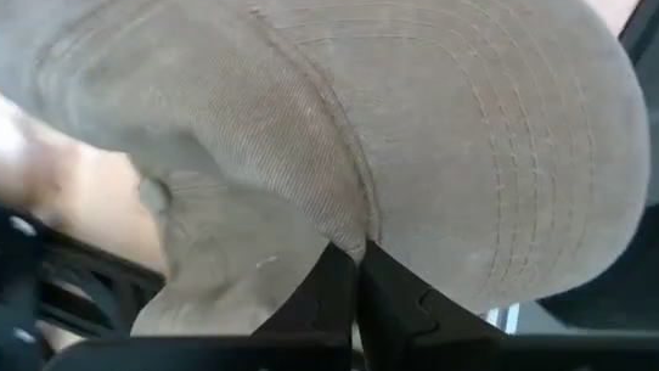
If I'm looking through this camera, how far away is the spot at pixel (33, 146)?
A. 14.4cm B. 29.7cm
B
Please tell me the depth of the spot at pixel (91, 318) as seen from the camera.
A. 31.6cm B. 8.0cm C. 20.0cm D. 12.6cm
A
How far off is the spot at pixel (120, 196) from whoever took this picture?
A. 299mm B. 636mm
A
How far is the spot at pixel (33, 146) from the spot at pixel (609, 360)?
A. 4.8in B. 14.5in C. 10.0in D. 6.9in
B
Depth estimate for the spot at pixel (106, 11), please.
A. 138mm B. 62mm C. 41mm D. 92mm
A
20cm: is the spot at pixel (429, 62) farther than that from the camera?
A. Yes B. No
B
